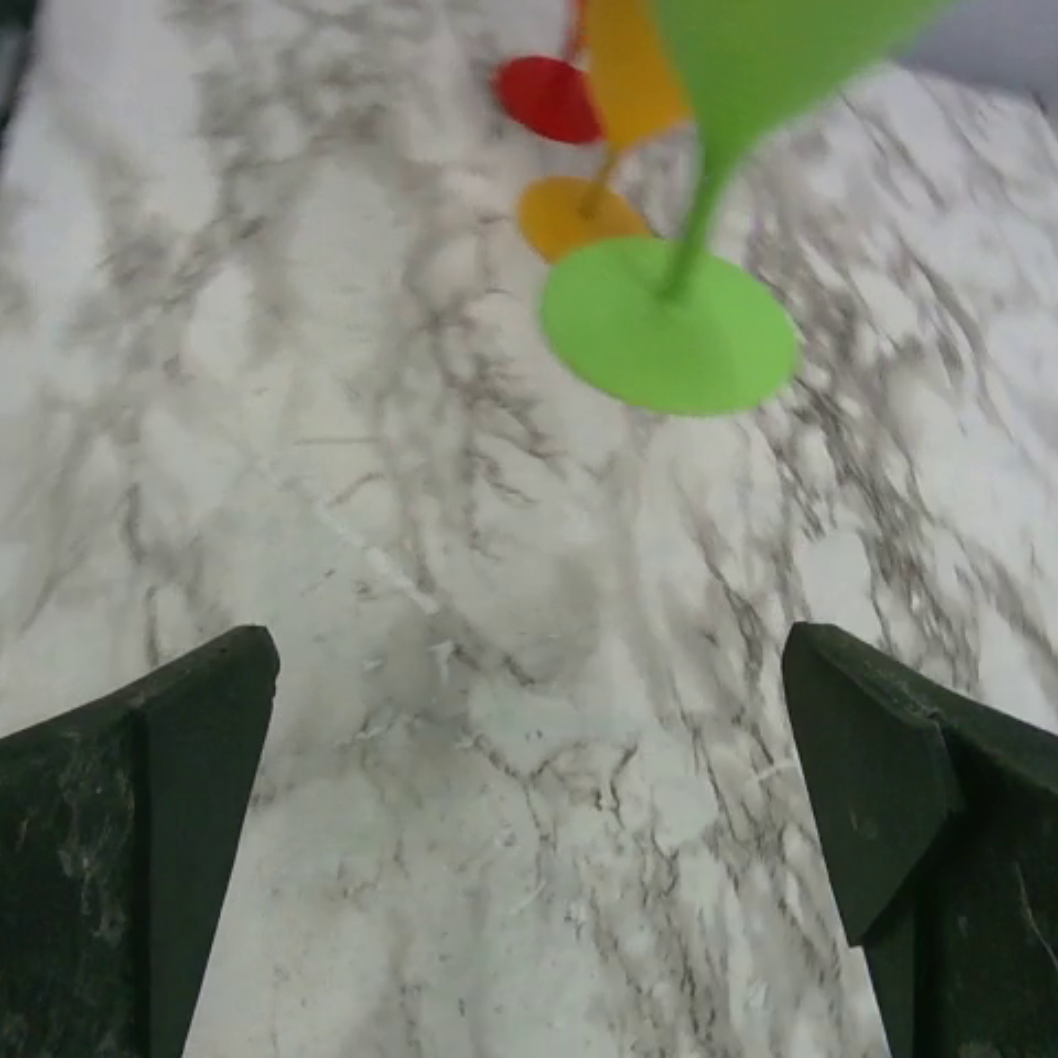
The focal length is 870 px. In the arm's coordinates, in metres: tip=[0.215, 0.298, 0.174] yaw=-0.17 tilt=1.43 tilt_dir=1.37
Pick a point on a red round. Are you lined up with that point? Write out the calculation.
Red round: at (543, 89)
Where the gripper would land if it went straight down: (401, 839)
Offset right in the picture ≈ 0.042 m
Offset up in the picture ≈ 0.417 m
Picture right, in the arm's axes = (cos(yaw), sin(yaw)) = (cos(-0.17), sin(-0.17)) = (0.986, -0.169)
Picture up, in the arm's axes = (-sin(yaw), cos(yaw)) = (0.169, 0.986)
Move = offset right × picture right + offset up × picture up = 0.042 × (0.986, -0.169) + 0.417 × (0.169, 0.986) = (0.112, 0.404) m
Target = tip + move = (0.215, 0.298) + (0.112, 0.404) = (0.327, 0.702) m
Length of the move = √(0.112² + 0.404²) = 0.419 m
Lined up (within 0.02 m)? 0.419 ≥ 0.02, so no
